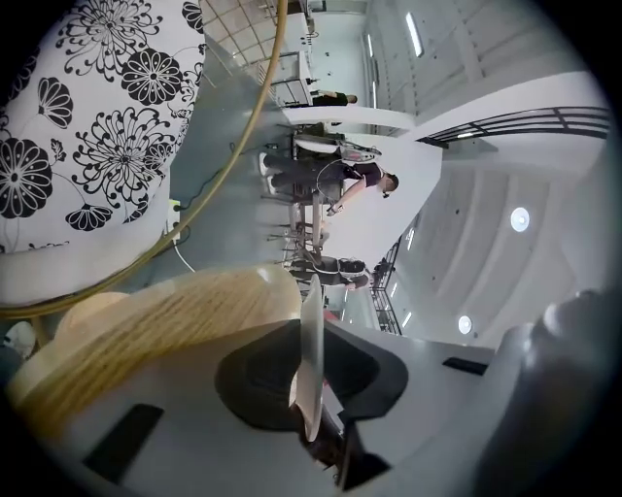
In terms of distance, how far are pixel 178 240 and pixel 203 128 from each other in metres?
0.682

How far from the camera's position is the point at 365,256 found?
12.398 ft

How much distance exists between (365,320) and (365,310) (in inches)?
17.33

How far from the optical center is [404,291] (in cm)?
623.0

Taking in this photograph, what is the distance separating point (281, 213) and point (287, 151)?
1037mm

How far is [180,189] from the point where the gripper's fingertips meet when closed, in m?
0.887

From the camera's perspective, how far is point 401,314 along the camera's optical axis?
6.079 meters

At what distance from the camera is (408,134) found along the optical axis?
2.155 metres

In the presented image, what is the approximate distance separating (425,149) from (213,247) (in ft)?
14.157

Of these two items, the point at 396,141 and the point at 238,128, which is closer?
the point at 238,128

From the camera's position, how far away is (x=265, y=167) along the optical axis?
1.473m

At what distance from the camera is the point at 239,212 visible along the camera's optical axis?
114.4 cm

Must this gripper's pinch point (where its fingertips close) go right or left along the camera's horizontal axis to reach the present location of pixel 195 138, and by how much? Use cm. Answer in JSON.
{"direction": "left", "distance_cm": 65.0}

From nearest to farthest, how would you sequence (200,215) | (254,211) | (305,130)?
1. (200,215)
2. (254,211)
3. (305,130)

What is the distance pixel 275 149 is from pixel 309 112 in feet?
3.443

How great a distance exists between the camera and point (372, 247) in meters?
3.630

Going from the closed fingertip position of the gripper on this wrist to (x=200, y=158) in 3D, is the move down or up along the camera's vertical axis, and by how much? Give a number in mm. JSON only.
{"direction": "up", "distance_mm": 581}

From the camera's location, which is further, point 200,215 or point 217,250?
point 217,250

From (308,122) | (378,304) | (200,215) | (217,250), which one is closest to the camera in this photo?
(200,215)

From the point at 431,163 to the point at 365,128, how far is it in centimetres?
263.9

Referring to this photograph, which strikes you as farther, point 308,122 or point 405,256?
point 405,256

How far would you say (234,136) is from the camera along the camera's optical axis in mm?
910

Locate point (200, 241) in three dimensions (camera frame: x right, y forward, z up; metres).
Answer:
(-0.651, 0.770, 0.042)

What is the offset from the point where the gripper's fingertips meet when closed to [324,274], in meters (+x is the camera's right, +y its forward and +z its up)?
(0.224, 2.110, -0.346)

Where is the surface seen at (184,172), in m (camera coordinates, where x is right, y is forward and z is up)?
(-0.653, 0.582, 0.399)

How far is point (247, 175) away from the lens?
1.186m

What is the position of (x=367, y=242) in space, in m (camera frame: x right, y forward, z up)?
(1.487, 3.563, 0.153)
